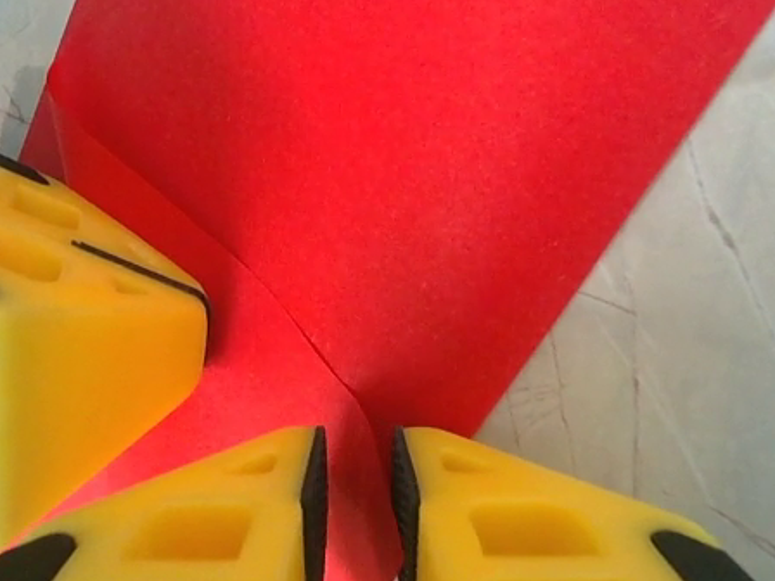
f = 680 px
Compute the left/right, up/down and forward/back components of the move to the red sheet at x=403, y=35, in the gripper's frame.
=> right: 6 mm, up: 53 mm and forward: 25 mm
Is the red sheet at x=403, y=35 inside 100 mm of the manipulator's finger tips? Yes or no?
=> yes
